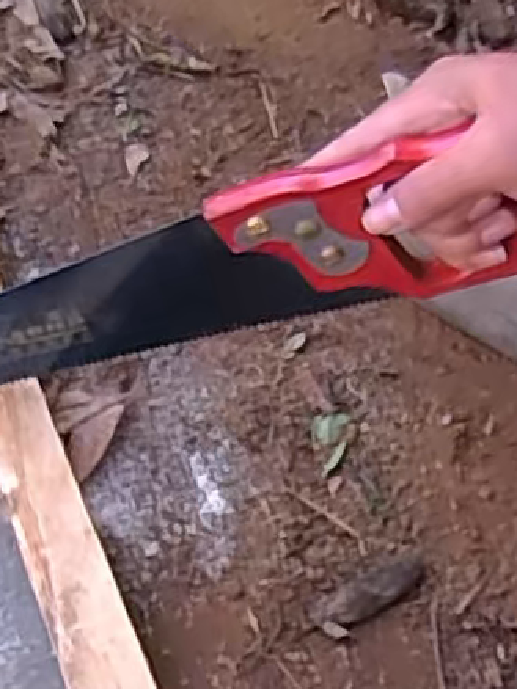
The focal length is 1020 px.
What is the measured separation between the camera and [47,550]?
499 mm

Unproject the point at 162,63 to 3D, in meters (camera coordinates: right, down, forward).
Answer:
(-0.072, -0.212, 0.749)

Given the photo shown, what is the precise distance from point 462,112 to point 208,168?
29.3 cm

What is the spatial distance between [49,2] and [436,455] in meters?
0.46

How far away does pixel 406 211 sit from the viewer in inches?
17.28

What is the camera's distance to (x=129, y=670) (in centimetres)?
46.9

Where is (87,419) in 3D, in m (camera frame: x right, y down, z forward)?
(-0.104, 0.045, 0.608)

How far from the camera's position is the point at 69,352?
1.728ft

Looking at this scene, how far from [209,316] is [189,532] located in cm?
14.5

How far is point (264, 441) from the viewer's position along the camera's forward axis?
0.60m

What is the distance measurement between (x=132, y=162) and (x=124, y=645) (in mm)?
356

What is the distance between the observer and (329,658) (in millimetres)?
555

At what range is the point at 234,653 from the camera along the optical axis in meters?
0.54

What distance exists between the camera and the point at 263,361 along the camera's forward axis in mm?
627

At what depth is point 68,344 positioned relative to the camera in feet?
1.71

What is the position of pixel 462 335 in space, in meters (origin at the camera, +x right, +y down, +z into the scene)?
(0.128, -0.007, 0.656)

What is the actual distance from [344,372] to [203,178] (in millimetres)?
176
